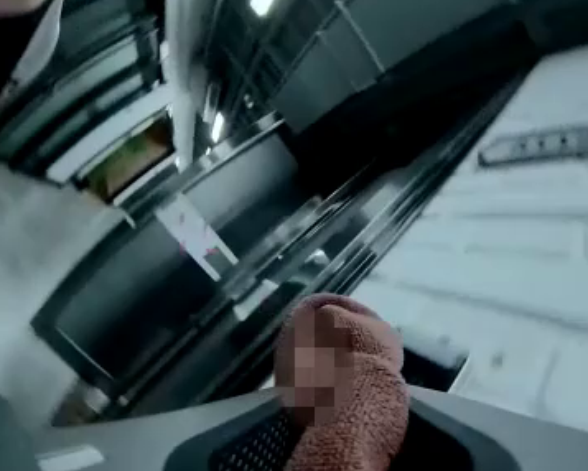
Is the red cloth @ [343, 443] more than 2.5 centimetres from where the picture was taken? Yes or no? yes
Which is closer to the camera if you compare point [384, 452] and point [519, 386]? point [384, 452]
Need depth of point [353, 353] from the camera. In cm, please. 8.2
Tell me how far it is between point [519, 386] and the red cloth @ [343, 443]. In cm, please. 13.4
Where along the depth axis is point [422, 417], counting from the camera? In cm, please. 6.0
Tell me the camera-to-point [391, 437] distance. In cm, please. 6.0
